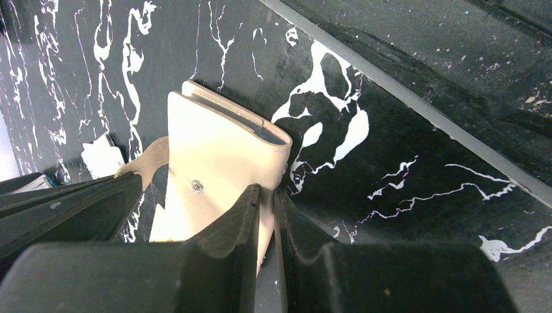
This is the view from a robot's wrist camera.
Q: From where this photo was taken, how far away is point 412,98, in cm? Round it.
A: approx. 10cm
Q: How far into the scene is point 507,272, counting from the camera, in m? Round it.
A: approx. 0.10m
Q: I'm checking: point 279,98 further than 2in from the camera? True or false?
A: true
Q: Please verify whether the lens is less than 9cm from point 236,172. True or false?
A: false
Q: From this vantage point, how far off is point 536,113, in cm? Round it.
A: approx. 9cm
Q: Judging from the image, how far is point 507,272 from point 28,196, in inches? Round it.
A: approx. 8in
